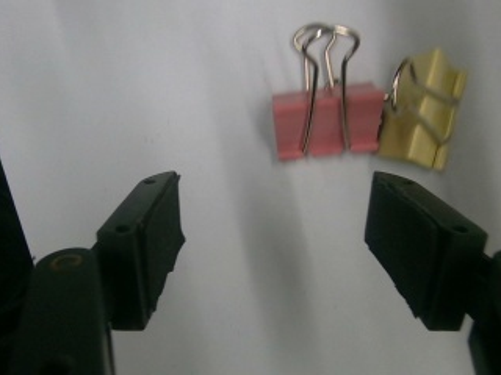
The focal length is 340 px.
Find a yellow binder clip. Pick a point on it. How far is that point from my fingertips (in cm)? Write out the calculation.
Where the fingertips would meet: pixel (273, 213), depth ≈ 11.2 cm
Yellow binder clip: pixel (423, 97), depth ≈ 12.4 cm
Forward = object depth - fingertip depth = 12.4 - 11.2 = 1.2 cm
Right of the fingertips ≈ 5.6 cm
Down from the fingertips ≈ -4.2 cm
Total distance = sqrt(forward^2 + right^2 + down^2) = sqrt(1.2^2 + 5.6^2 + (-4.2)^2) = 7.1 cm
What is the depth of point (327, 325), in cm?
15.4
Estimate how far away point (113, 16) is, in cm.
15.1
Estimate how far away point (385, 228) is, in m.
0.091
